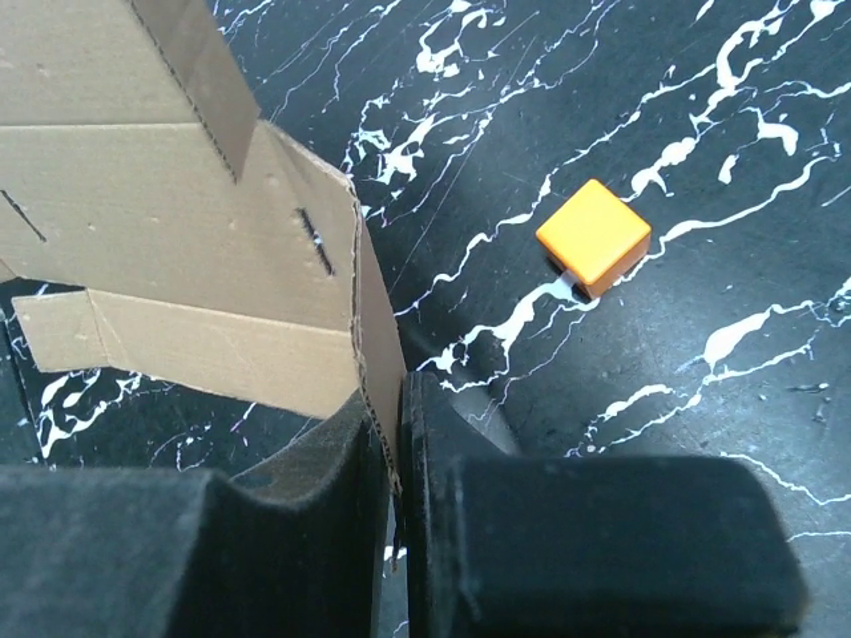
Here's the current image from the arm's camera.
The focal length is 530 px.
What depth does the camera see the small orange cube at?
Roughly 18.2 cm
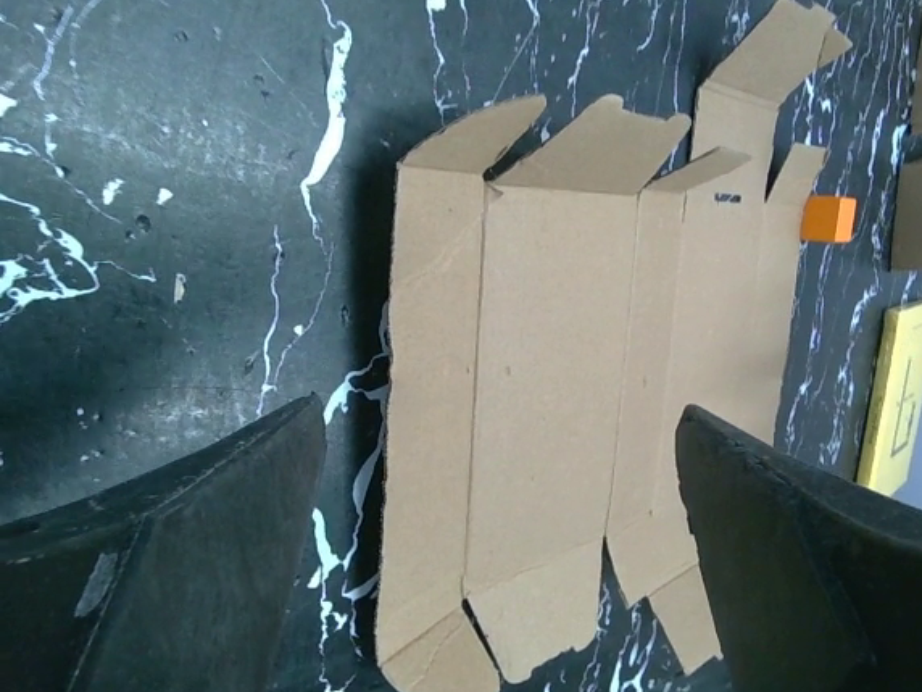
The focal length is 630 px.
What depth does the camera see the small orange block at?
Roughly 40.6 cm
